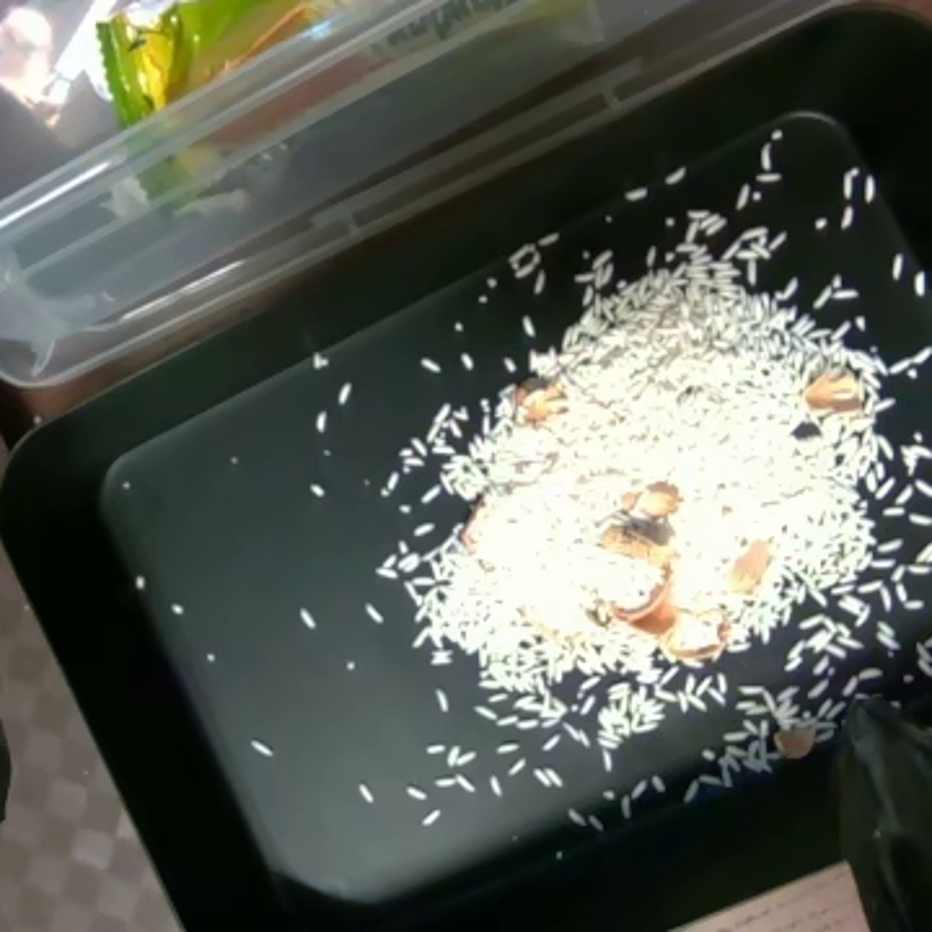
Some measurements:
Report the distance the black tray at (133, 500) lies ahead of the fingertips along the gripper's heading.
a. 0.253 m b. 0.103 m c. 0.162 m
c.
With a tolerance of 0.05 m, is the gripper pointed at the black tray?
a. Yes b. No
b.
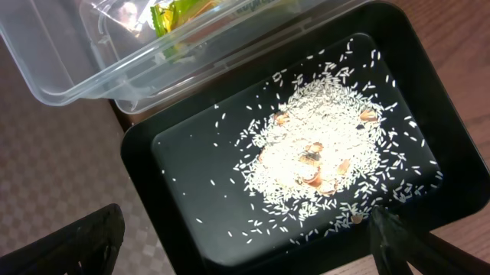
Report the distance the black tray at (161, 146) lies ahead of the fingertips along the gripper's heading.
a. 0.162 m b. 0.083 m c. 0.043 m d. 0.316 m
a.
